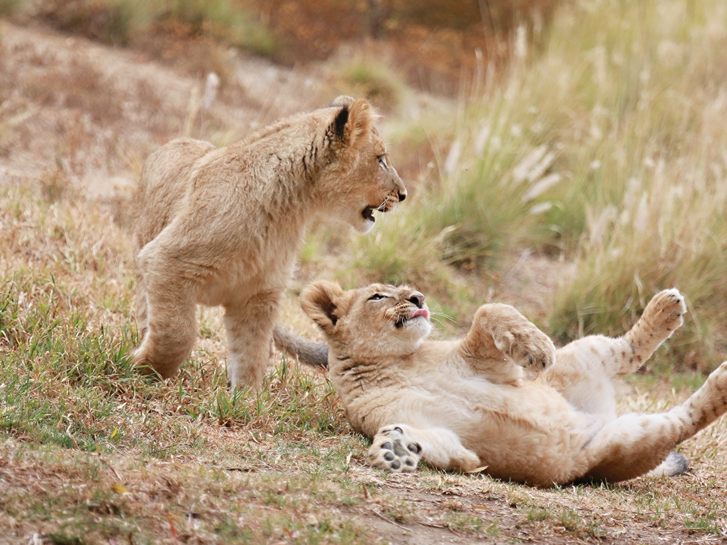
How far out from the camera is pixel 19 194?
1533cm

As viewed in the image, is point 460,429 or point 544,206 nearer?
point 460,429

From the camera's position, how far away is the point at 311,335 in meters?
13.8

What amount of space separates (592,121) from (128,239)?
628 centimetres

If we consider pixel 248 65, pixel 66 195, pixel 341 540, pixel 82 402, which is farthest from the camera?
pixel 248 65

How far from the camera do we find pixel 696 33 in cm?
2338

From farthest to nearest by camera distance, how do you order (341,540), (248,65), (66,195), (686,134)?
(248,65), (686,134), (66,195), (341,540)

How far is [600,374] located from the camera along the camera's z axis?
10.3 meters

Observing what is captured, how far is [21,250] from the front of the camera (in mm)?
13597

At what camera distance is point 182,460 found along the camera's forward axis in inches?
317

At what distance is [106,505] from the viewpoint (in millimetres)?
6372

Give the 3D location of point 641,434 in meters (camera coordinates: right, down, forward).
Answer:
(1.36, 0.79, 9.36)

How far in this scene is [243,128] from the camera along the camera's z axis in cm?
2199

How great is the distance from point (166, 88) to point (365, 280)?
35.5ft

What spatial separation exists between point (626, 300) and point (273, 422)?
736 cm

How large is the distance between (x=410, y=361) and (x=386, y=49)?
23971 mm

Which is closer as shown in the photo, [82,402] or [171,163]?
[82,402]

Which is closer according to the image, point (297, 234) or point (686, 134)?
point (297, 234)

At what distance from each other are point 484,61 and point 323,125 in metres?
22.9

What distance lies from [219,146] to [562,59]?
5477 millimetres

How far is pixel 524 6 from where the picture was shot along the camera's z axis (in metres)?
33.7

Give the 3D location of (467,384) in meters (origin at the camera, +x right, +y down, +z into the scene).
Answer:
(0.50, 0.54, 9.13)

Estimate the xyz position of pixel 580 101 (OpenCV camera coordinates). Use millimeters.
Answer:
(2547, -1999, 22333)
